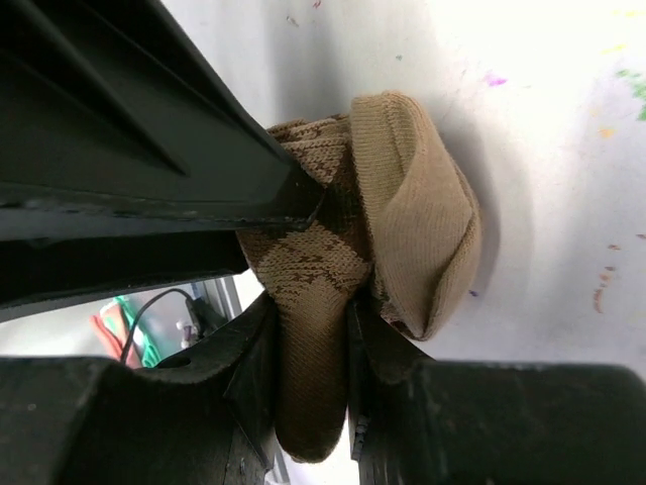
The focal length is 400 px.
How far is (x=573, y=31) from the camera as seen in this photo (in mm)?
78

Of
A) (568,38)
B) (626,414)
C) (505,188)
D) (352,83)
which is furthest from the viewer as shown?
(352,83)

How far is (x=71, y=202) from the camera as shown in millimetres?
62

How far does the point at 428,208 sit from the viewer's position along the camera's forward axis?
0.090 m

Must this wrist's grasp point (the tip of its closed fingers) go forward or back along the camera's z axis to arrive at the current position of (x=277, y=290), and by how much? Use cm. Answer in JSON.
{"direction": "back", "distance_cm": 3.6}

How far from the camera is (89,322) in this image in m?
0.803

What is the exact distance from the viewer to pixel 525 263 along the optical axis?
0.347ft

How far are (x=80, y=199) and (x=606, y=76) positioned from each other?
0.099m

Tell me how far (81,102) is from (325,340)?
0.080m

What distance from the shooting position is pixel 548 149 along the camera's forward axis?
3.53 inches

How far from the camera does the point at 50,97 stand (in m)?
0.067

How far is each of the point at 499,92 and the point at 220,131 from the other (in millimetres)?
66

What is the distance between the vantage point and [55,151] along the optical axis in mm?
66

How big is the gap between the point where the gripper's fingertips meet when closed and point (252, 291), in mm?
122

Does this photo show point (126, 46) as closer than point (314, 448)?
Yes

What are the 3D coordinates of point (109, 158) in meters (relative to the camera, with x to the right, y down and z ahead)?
(-0.040, -0.015, 0.071)

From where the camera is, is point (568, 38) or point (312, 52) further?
point (312, 52)

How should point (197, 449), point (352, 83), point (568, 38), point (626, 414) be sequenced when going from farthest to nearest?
1. point (352, 83)
2. point (568, 38)
3. point (197, 449)
4. point (626, 414)

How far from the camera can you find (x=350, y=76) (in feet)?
0.411

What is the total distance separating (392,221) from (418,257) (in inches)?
0.49

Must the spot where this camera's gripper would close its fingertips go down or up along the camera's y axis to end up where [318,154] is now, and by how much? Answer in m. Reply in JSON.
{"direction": "up", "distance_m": 0.041}

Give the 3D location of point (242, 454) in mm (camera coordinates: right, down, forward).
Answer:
(-16, 37, 69)

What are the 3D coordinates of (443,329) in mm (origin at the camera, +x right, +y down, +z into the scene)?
(40, 31, 139)

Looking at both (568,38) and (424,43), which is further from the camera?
(424,43)

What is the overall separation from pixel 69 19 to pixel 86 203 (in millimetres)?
37

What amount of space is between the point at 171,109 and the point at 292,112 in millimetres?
78

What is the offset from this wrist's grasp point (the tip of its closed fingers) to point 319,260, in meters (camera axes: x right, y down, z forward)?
(0.002, -0.013, -0.039)
